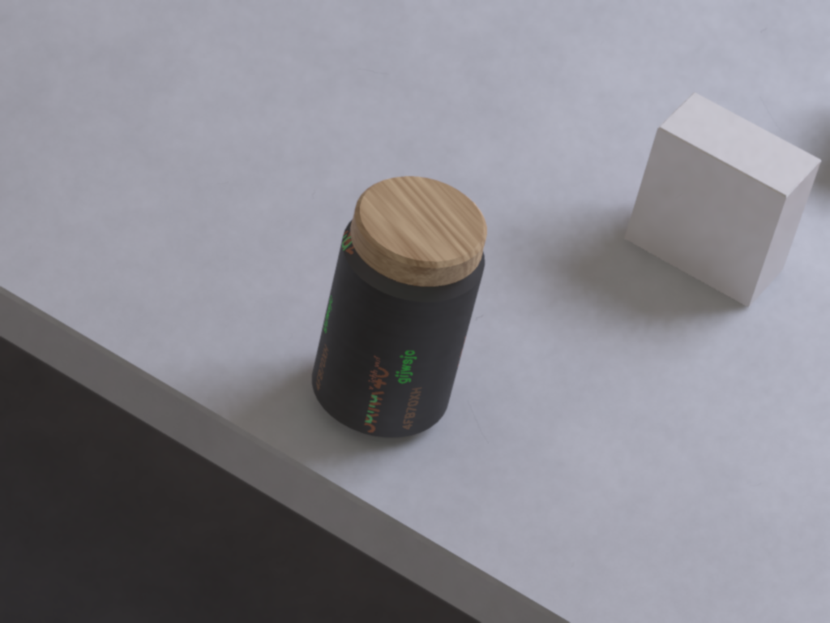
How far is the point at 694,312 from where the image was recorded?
5.288 feet

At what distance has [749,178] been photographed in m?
1.577

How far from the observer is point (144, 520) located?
7.640 ft

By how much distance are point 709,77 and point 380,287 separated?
366mm

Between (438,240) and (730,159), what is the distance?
201 mm

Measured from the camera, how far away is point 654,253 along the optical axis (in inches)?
64.39

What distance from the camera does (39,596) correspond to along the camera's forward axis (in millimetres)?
2260

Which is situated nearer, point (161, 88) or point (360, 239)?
point (360, 239)

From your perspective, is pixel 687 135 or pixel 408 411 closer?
pixel 408 411

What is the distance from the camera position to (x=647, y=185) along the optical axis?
5.298 ft

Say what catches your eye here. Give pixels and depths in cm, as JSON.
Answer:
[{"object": "jar", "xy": [400, 307], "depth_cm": 144.8}]

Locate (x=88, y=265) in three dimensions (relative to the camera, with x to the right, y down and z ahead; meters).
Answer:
(-0.154, -0.022, 1.559)

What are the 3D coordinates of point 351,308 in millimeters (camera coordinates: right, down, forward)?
(-28, -1, 1464)

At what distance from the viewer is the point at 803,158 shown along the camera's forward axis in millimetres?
1594

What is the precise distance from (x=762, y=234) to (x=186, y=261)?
0.908 ft

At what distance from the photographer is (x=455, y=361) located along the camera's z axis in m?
1.493

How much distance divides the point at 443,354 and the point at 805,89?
36.7cm
